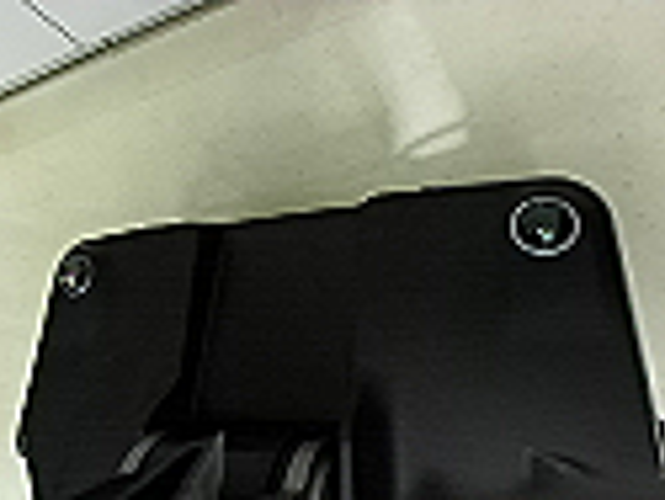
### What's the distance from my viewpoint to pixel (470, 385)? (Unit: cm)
41.4 centimeters

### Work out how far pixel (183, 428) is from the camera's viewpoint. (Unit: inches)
19.2 inches

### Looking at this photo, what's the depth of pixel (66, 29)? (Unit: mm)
844 millimeters

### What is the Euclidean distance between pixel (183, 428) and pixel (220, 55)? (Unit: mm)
755 millimeters

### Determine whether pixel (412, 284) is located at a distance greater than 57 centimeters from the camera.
no

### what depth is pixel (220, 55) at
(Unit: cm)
96.5 centimeters

